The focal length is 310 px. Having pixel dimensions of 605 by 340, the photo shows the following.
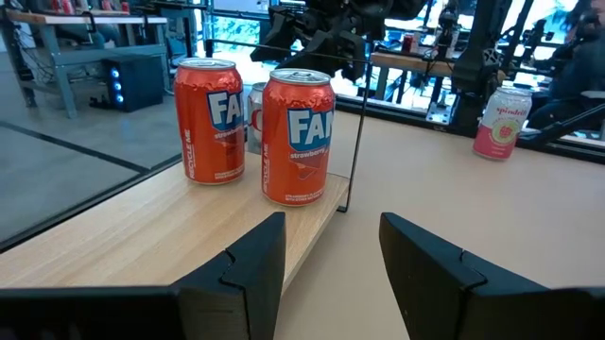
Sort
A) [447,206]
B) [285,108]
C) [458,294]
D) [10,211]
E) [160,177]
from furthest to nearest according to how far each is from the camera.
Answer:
1. [10,211]
2. [447,206]
3. [160,177]
4. [285,108]
5. [458,294]

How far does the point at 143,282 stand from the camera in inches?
8.15

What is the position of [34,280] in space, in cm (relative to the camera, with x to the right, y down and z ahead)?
(-18.4, 7.3, 20.5)

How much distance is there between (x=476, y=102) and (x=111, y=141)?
2.567 metres

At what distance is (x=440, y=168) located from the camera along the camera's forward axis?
1.774 feet

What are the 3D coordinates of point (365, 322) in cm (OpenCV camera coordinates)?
(5.0, 12.4, 25.4)

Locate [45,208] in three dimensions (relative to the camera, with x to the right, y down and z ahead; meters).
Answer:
(-1.363, 0.181, 1.587)

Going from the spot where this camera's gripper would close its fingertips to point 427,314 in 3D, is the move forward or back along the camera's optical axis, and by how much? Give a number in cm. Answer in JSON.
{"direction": "back", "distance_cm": 3.6}

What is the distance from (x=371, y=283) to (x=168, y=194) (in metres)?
0.219

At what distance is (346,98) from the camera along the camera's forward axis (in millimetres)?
832

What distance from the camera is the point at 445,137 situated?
69.0 centimetres

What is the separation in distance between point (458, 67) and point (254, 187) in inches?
21.12

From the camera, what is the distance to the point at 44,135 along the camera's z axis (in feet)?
7.766

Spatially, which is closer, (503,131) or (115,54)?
(503,131)

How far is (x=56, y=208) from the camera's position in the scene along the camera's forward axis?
1.594 metres

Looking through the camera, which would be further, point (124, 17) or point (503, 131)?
point (124, 17)

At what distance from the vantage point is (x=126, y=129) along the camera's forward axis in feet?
8.526

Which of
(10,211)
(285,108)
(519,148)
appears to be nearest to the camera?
(285,108)

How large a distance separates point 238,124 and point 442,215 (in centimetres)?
29.1

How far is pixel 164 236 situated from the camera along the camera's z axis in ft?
0.823

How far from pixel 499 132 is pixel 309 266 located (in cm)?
47.1

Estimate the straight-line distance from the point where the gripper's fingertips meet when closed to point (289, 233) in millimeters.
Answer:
169

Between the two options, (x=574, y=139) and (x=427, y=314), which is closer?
(x=427, y=314)

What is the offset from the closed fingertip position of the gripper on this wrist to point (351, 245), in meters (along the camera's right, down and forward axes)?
(0.041, 0.061, 0.234)

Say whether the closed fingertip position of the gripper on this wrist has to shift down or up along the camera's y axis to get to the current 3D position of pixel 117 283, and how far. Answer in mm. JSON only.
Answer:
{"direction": "down", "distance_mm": 56}

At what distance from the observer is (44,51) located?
2625mm

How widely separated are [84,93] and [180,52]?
1.197 meters
